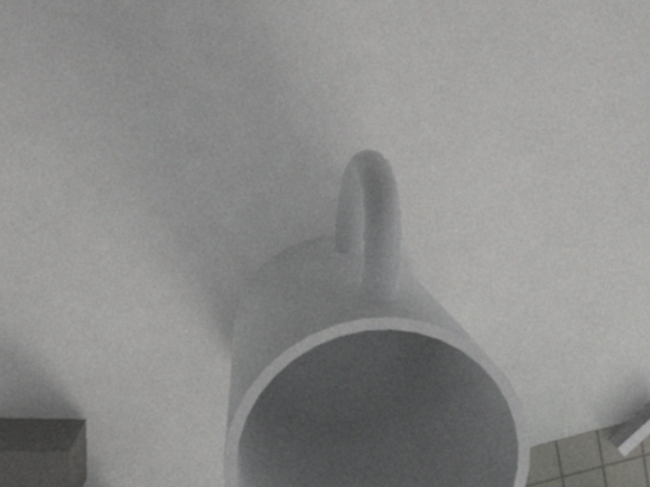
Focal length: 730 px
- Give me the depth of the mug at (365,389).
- 287 millimeters
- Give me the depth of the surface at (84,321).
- 275 millimeters
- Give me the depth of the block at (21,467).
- 255 millimeters
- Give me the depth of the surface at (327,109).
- 269 millimeters
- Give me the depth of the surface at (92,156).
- 264 millimeters
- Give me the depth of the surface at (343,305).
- 188 millimeters
